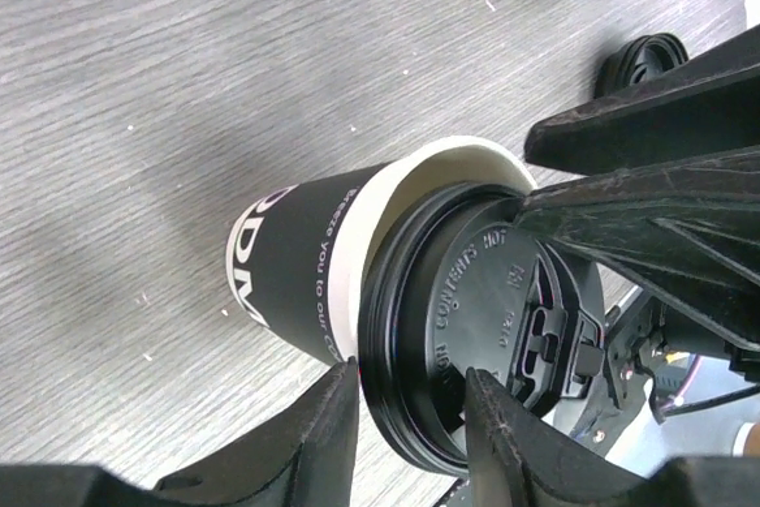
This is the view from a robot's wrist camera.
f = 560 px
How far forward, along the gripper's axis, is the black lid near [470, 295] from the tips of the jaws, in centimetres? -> 1.7 centimetres
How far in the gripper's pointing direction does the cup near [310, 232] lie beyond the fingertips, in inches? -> 1.6 inches
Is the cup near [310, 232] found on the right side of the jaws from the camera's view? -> No
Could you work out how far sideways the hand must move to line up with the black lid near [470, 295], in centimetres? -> 1.6 centimetres right
